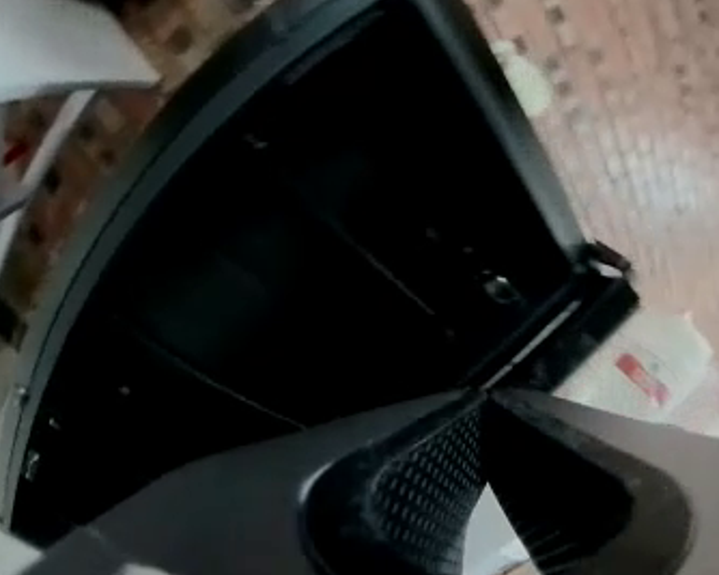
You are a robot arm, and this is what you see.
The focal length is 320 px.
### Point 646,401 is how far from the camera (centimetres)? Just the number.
64.3

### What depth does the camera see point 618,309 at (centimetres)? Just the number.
25.8

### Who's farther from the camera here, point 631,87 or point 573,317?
point 631,87

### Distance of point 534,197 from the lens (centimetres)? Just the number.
23.5

